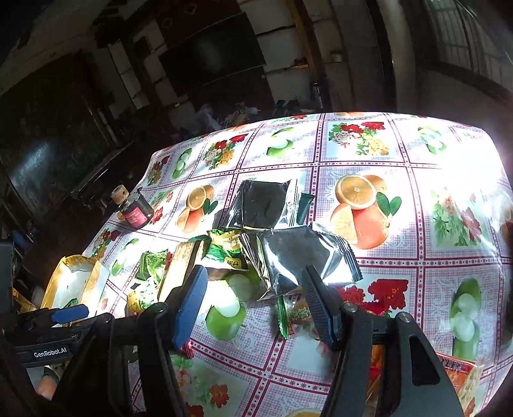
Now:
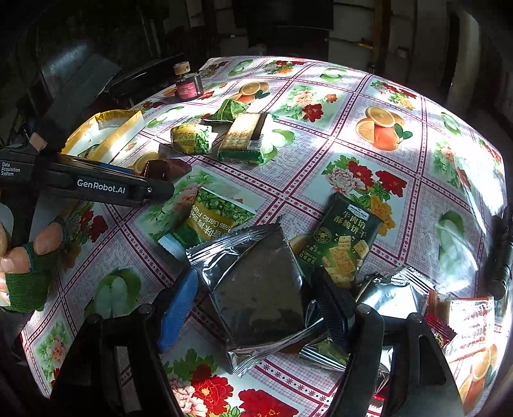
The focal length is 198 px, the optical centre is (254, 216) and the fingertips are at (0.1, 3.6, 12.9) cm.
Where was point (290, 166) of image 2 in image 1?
[264, 330]
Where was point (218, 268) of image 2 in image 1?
out of view
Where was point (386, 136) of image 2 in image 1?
[370, 223]
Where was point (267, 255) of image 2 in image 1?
out of view
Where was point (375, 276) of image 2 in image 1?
out of view
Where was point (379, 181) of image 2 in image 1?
[374, 300]
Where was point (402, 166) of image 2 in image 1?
[399, 259]
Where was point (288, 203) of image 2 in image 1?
[273, 382]
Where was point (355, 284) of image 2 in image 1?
out of view
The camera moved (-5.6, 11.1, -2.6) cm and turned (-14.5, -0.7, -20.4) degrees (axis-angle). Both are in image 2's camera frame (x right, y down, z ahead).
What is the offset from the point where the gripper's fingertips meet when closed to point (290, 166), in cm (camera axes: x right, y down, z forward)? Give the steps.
In image 1: (264, 330)
Lens distortion: too large to triangulate
Estimated depth ≈ 20.4 cm
Right of the camera ≈ 3.9 cm
Down from the camera ≈ -5.3 cm
From the fingertips = (right, down, depth) − fingertips = (3.9, -5.3, 20.4) − (0.1, 3.6, 12.9) = (3.8, -8.9, 7.5) cm
Is that point where the fingertips would close? no
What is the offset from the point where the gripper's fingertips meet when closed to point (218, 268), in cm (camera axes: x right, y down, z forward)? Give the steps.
In image 1: out of view, so can't triangulate
Estimated depth ≈ 11.3 cm
Right of the camera = (x − centre x) × depth / focal length = (218 − 254) × 11.3 / 198 = -2.1 cm
Down from the camera = (y − centre y) × depth / focal length = (268 − 216) × 11.3 / 198 = 3.0 cm
From the fingertips = (right, down, depth) − fingertips = (-2.1, 3.0, 11.3) − (0.1, 3.6, 12.9) = (-2.2, -0.6, -1.6) cm
Is that point where the fingertips would close? maybe
